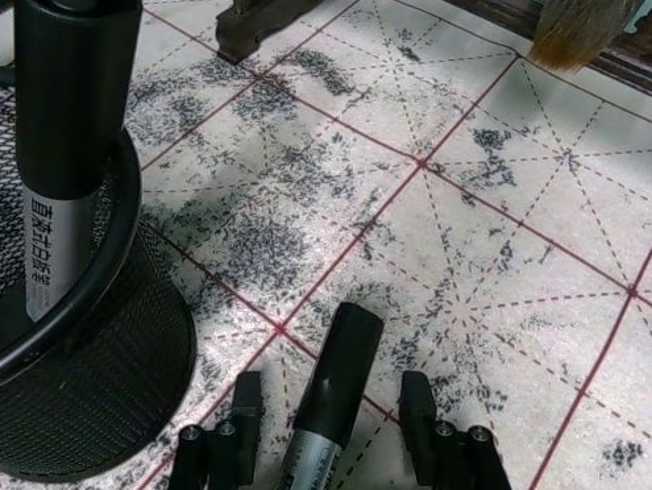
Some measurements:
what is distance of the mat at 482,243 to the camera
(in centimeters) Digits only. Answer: 21.7
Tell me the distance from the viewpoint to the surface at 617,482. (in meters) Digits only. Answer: 0.173
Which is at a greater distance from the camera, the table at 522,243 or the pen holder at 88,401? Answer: table
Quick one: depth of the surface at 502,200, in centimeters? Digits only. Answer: 22.8
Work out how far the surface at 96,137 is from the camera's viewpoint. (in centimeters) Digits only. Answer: 10.3
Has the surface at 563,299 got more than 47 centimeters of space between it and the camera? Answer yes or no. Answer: No
